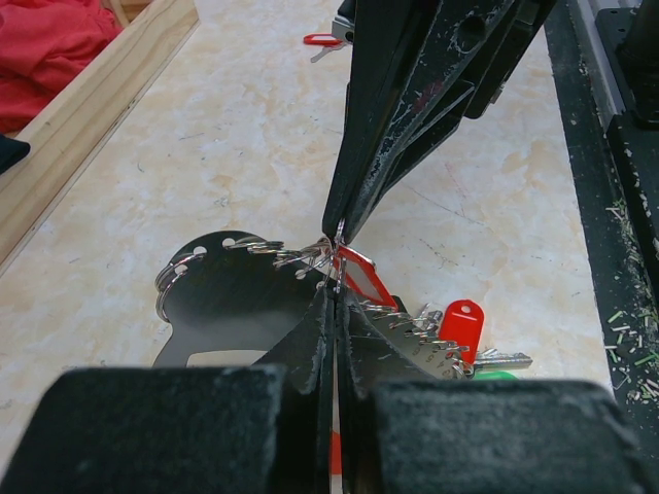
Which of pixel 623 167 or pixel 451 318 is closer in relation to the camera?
pixel 451 318

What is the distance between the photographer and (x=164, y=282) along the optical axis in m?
0.131

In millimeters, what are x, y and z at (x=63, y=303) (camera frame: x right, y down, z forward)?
(-188, 38, 276)

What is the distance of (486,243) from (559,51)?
0.978 feet

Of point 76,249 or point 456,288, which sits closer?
point 456,288

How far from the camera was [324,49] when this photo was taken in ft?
1.478

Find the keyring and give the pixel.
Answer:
[331, 255]

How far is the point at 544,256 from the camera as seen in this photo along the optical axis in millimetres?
261

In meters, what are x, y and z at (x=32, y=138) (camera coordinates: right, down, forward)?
(-0.236, -0.085, 0.311)

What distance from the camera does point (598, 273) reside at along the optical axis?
0.267m

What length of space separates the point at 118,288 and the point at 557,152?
347mm

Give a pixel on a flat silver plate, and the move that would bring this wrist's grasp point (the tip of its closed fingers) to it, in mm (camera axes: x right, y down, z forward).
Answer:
[231,298], offset (-37, -1, -10)

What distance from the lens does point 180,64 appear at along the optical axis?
0.468m

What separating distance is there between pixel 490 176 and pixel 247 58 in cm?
31.3

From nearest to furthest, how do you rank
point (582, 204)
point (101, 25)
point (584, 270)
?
point (584, 270), point (582, 204), point (101, 25)

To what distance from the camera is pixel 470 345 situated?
220 mm

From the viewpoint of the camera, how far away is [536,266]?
0.844 feet

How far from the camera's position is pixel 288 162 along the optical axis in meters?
0.342

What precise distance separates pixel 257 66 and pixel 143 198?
8.24 inches
